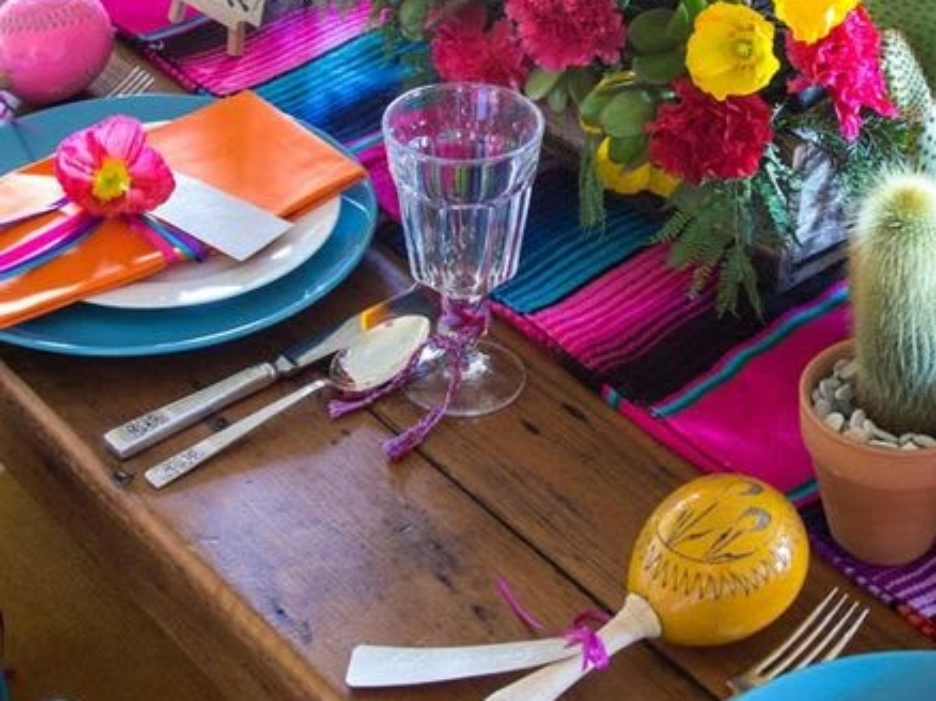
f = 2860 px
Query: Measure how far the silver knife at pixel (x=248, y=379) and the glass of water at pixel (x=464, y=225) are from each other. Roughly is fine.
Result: My estimate is 15 cm.
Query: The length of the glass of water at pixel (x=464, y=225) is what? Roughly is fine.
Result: About 17 cm.
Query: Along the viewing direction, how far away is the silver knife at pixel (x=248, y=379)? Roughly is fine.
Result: Somewhere near 148 cm.
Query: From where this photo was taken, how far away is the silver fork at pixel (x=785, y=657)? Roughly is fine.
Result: About 132 cm from the camera.
